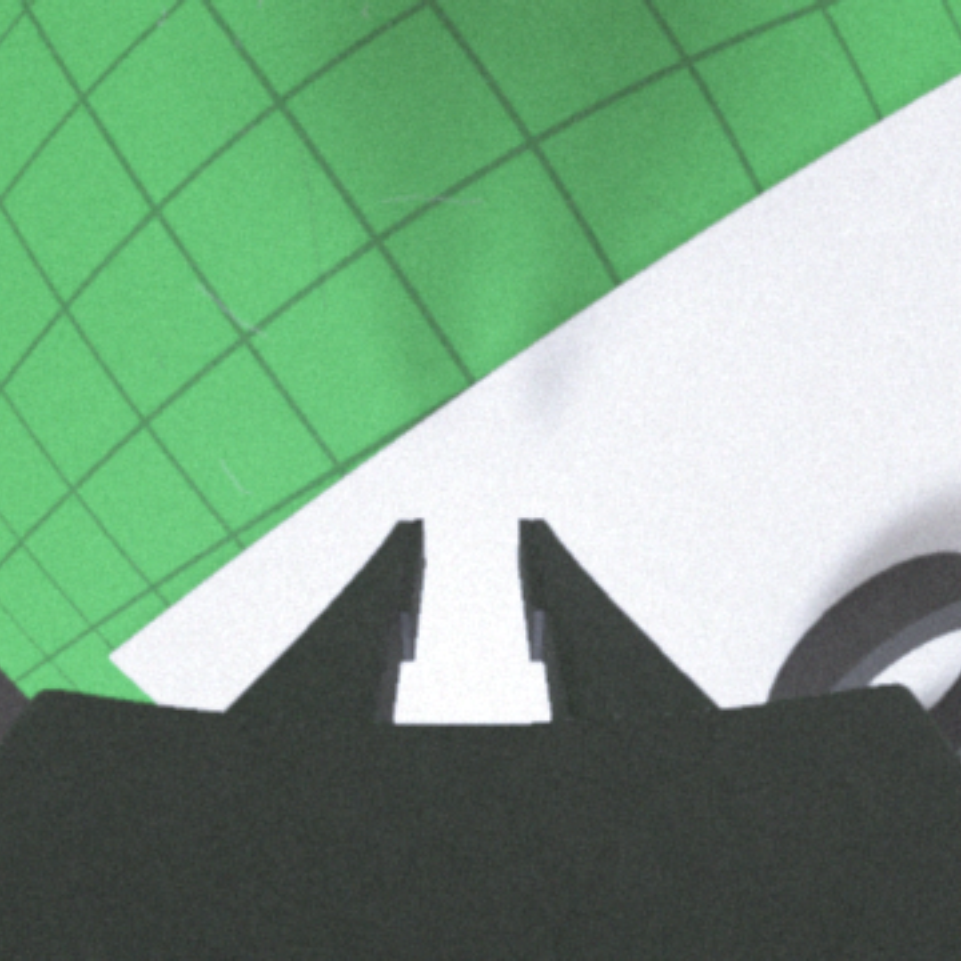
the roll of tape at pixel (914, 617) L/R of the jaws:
Right
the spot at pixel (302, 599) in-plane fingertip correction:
4.7 cm to the left / 3.4 cm down
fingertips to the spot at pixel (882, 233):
12.0 cm
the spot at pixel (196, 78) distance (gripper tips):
12.3 cm
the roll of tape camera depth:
12.8 cm
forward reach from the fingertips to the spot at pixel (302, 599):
2.7 cm
